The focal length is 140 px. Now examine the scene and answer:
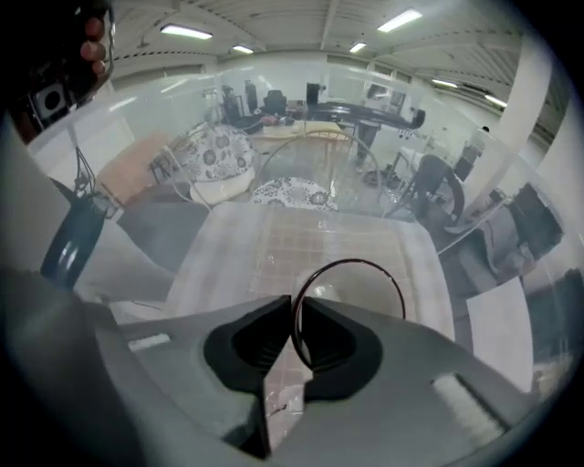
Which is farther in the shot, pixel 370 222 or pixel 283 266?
pixel 370 222

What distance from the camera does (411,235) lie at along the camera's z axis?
1.036 feet

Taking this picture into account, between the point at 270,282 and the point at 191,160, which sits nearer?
the point at 270,282

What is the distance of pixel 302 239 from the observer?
310 mm

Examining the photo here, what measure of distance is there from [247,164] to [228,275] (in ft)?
2.399

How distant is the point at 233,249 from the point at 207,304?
0.406 feet

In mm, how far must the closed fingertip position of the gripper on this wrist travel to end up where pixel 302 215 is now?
259

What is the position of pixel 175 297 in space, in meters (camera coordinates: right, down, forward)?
(-0.249, 0.142, 0.213)

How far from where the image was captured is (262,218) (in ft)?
1.103

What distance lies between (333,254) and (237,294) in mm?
209

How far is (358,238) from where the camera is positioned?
31.1cm

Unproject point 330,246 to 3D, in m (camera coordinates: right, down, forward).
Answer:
(0.077, 0.039, 0.300)

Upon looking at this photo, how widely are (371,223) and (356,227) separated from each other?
52 mm

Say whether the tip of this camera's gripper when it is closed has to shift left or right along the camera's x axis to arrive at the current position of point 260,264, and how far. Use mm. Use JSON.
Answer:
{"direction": "left", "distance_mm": 66}

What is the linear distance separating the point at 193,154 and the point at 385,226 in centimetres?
103.2

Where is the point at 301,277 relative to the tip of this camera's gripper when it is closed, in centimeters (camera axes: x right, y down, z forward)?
(1.7, 4.2, 15.3)

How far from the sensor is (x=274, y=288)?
0.804 ft

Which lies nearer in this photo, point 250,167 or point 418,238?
point 418,238

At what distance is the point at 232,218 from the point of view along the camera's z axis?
331 millimetres

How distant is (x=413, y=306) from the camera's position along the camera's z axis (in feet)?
0.691

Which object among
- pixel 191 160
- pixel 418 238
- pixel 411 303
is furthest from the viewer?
pixel 191 160

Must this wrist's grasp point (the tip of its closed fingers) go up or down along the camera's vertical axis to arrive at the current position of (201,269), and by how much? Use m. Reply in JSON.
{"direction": "down", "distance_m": 0.033}

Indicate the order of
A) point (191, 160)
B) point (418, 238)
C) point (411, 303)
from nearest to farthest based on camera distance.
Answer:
point (411, 303), point (418, 238), point (191, 160)

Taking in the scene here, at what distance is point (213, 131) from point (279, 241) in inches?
34.02

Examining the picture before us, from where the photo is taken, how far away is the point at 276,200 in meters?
0.623

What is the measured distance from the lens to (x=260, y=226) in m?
0.323

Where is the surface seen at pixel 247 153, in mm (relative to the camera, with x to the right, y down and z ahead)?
(-303, -472, 769)
